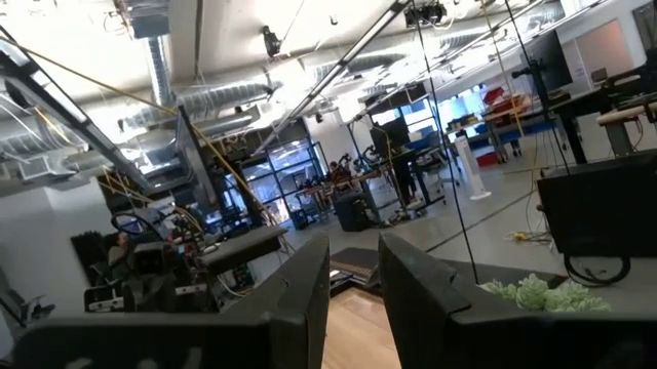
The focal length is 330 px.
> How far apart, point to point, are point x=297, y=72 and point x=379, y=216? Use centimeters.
221.6 centimeters
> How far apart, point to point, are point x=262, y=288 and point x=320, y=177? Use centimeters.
511.6 centimeters
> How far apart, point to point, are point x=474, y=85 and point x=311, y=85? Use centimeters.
243.0 centimeters
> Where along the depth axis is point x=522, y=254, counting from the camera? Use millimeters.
2343 millimeters
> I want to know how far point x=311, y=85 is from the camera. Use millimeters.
4560 millimeters
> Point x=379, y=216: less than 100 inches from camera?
no
